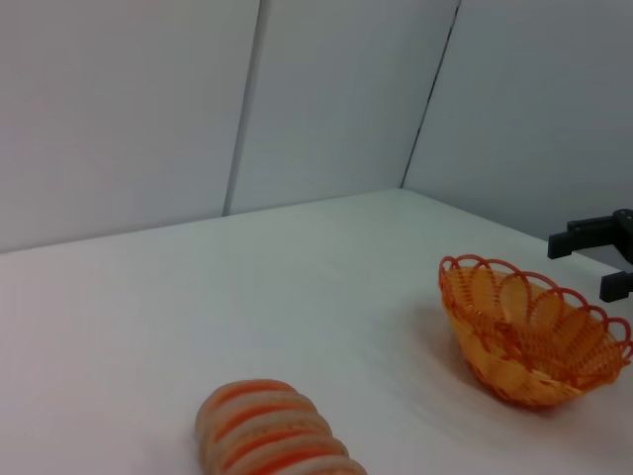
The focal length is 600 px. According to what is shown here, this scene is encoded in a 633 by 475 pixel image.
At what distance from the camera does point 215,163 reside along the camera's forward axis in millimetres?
578

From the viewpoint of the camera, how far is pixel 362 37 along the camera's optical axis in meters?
0.692

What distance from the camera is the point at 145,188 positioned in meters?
0.521

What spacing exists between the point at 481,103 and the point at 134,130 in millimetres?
560

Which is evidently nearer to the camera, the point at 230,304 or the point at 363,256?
the point at 230,304

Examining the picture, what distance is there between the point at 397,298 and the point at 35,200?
302mm

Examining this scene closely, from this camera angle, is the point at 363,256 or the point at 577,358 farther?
the point at 363,256

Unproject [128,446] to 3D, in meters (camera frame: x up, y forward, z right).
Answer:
(-0.099, 0.290, -0.087)

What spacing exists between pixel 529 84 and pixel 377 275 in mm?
435

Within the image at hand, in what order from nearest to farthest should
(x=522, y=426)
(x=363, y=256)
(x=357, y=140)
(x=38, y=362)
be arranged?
(x=38, y=362)
(x=522, y=426)
(x=363, y=256)
(x=357, y=140)

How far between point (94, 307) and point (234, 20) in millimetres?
277

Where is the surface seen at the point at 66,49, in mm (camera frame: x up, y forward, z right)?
(130, 413, -165)

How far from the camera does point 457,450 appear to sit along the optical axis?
1.140ft

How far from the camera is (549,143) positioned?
0.835m

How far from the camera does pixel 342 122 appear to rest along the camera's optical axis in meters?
0.733

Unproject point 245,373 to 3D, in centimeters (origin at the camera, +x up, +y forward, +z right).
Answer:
(-8.1, 36.9, -3.9)

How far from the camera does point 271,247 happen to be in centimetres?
57.2

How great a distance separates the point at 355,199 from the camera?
2.689ft

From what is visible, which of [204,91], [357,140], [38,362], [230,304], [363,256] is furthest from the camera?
[357,140]

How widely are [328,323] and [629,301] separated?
409mm

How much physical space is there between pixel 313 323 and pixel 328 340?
0.025 meters

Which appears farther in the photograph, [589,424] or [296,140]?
[296,140]

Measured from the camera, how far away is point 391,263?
2.004ft
